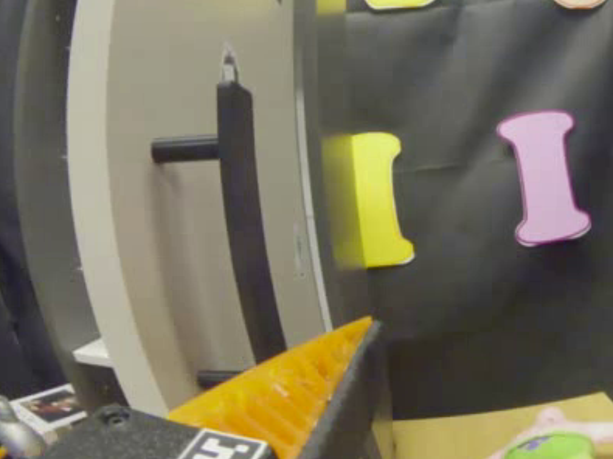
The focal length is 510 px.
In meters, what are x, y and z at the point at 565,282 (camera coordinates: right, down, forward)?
(0.548, 0.151, 0.990)

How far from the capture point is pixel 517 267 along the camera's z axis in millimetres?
1004

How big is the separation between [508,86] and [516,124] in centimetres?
10.2

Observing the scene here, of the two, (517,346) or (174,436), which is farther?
(517,346)

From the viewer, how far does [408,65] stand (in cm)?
102.8

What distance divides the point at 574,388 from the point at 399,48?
982 mm

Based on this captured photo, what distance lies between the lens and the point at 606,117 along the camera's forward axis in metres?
0.930

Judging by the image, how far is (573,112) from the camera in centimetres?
93.5

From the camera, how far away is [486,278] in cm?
101.9

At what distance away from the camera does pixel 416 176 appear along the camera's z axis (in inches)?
41.03

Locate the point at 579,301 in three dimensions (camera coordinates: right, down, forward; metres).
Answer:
(0.581, 0.204, 0.989)

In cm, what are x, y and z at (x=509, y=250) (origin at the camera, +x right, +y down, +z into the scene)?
(42.2, 5.8, 100.2)

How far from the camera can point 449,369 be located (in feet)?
3.461

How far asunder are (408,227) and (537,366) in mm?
465

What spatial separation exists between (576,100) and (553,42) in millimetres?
163

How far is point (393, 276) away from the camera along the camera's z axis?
1062 mm

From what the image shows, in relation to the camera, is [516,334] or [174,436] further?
[516,334]

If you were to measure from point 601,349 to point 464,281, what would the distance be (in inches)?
14.91

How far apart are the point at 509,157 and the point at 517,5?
40.0cm

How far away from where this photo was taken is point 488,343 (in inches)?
40.71
